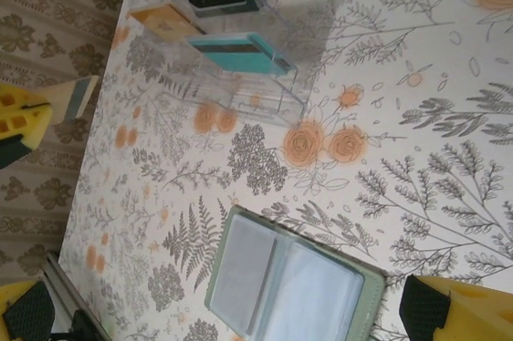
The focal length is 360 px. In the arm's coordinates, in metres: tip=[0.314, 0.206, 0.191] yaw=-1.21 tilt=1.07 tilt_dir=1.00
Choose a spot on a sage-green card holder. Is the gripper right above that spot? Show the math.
Sage-green card holder: pixel (297, 298)
Going straight down, the gripper lands at: (451, 285)
Error right in the image ≈ -0.107 m
Error up in the image ≈ -0.008 m
Image right, in the arm's axes = (cos(yaw), sin(yaw)) = (cos(-1.21), sin(-1.21)) = (0.353, -0.936)
Image up, in the arm's axes = (-sin(yaw), cos(yaw)) = (0.936, 0.353)
Move = error right * image right + error up * image up = -0.107 * (0.353, -0.936) + (-0.008) * (0.936, 0.353) = (-0.045, 0.097) m
Target = tip + move = (0.314, 0.206) + (-0.045, 0.097) = (0.269, 0.303) m
Distance to move = sqrt((-0.045)^2 + 0.097^2) = 0.107 m
Lined up (within 0.02 m)? 0.107 >= 0.02, so no
